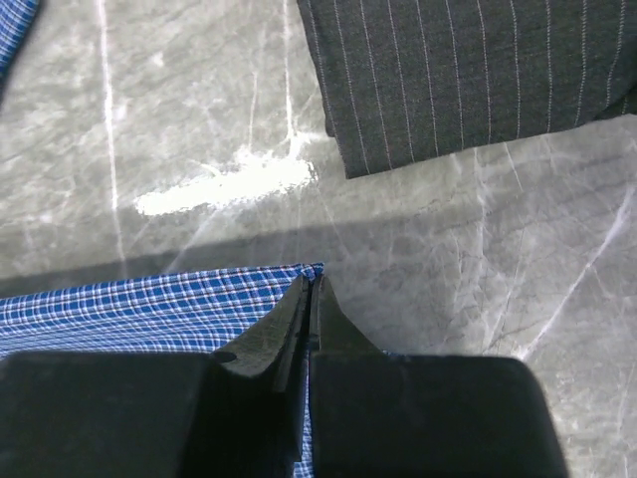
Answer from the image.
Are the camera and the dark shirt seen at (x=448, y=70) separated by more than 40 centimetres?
no
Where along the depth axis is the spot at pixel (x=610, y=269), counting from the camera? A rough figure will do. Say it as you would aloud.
twenty centimetres
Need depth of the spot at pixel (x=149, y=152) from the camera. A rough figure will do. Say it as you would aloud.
twenty-four centimetres
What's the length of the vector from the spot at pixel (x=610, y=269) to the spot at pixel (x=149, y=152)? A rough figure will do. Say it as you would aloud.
twenty-seven centimetres
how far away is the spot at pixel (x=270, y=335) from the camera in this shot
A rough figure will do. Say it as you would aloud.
nine centimetres
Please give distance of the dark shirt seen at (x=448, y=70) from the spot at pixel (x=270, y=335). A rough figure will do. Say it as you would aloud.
fourteen centimetres
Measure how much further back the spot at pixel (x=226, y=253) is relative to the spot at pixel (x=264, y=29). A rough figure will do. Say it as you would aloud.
three centimetres
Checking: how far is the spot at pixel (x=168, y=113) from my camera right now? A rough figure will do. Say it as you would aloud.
twenty-three centimetres
